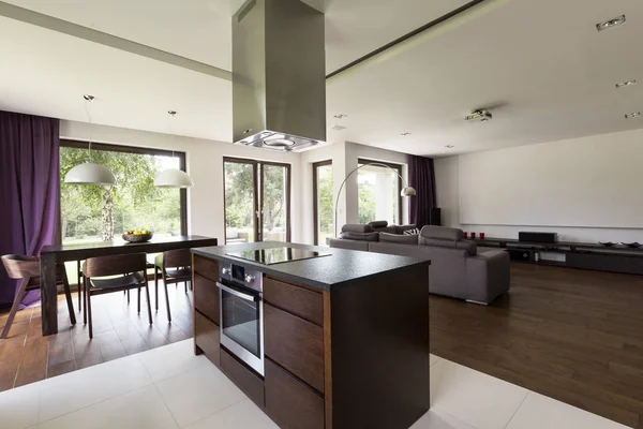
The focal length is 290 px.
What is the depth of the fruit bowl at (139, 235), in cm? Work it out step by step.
Edges: (121, 236), (152, 235)
Actual size ≈ 36.5 cm
Size in the image = √((152 - 121)² + (236 - 235)²) = 31 px
Depth = focal length × actual size / size in the image = 290 × 36.5 / 31 = 341.5 cm
